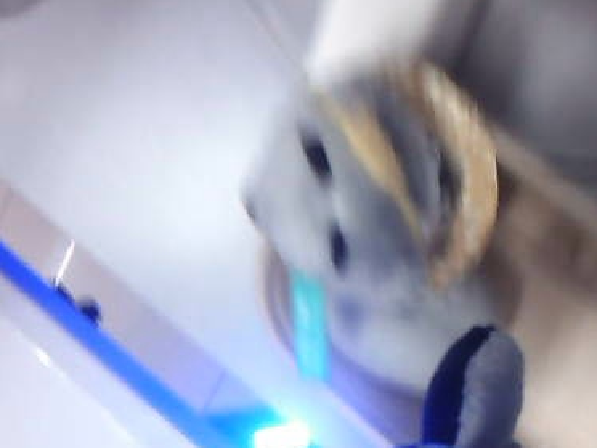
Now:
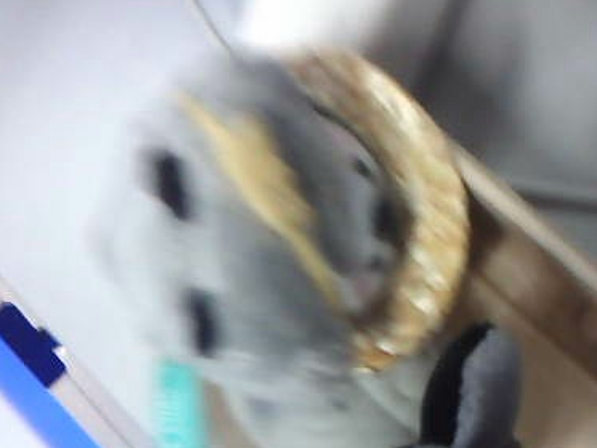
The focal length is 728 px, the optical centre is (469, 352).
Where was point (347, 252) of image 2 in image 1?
[425, 204]
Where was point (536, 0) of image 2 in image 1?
[533, 16]
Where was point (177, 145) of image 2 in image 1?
[320, 134]
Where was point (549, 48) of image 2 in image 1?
[544, 53]
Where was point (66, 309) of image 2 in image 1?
[144, 271]
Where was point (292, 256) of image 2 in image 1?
[395, 206]
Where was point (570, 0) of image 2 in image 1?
[559, 17]
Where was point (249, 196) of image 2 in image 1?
[369, 167]
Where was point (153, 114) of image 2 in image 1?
[301, 114]
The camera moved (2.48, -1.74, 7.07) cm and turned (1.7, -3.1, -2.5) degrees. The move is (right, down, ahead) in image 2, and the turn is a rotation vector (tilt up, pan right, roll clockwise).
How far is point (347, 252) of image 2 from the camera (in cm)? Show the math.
In image 1: (425, 204)
Lens distortion: small
Without the rotation = (425, 204) rotated by (-1.7, 3.1, 2.5) degrees = (471, 226)
Disparity in x = 471 - 347 = 124 px
Pixels from centre = 471 - 469 = 2 px
Depth = (focal length × move right - pixels from centre × move ahead) / disparity = (728 × 2.48 - 2 × 7.07) / 124 = (1805.44 - 14.14) / 124 = 1791.3 / 124 = 14.4 cm
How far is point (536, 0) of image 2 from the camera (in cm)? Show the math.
In image 1: (533, 16)
Lens distortion: small
Without the rotation = (533, 16) rotated by (-1.7, 3.1, 2.5) degrees = (586, 44)
Disparity in x = 586 - 536 = 50 px
Pixels from centre = 586 - 469 = 117 px
Depth = (focal length × move right - pixels from centre × move ahead) / disparity = (728 × 2.48 - 117 × 7.07) / 50 = (1805.44 - 827.19) / 50 = 978.25 / 50 = 19.6 cm
